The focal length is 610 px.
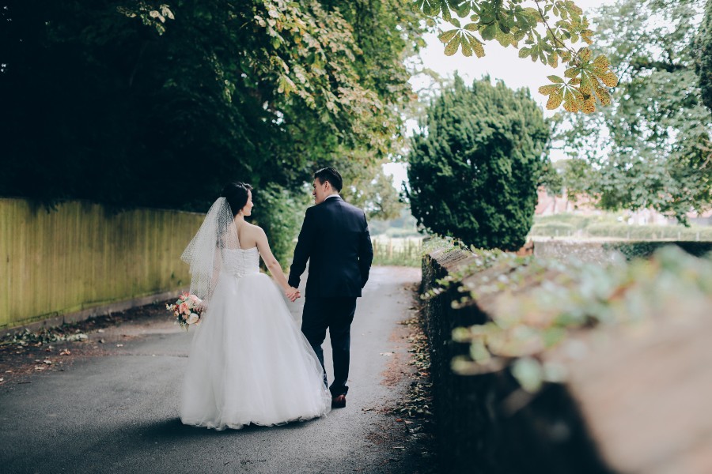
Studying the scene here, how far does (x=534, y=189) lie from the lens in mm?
18922

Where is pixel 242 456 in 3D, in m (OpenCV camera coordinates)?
(-0.89, 1.73, 4.77)

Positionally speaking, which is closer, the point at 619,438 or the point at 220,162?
the point at 619,438

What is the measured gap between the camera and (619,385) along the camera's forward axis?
4.24 ft

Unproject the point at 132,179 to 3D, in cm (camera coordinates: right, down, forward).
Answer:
(-522, -134, 1417)

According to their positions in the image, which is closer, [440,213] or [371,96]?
[371,96]

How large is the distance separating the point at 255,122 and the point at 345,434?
1144 cm

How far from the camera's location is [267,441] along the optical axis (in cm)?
513

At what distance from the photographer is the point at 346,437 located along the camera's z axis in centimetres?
522

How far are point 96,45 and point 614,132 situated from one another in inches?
893

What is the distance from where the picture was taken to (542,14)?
20.1ft

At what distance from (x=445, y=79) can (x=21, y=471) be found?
1279 inches

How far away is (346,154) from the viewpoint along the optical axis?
19172 mm

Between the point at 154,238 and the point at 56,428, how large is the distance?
1070cm

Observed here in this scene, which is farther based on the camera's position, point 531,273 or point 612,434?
point 531,273

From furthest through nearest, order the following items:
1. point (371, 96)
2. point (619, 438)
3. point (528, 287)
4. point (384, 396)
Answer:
point (371, 96)
point (384, 396)
point (528, 287)
point (619, 438)

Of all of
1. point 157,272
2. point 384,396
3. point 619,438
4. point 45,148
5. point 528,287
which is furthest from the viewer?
point 157,272

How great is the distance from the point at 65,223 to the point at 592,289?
12.1m

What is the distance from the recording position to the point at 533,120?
1936 centimetres

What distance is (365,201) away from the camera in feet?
119

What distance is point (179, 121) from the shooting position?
14.8 metres

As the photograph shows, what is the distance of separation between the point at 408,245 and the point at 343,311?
29.7 metres

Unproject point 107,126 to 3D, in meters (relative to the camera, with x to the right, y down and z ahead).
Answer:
(-4.93, -2.21, 12.06)
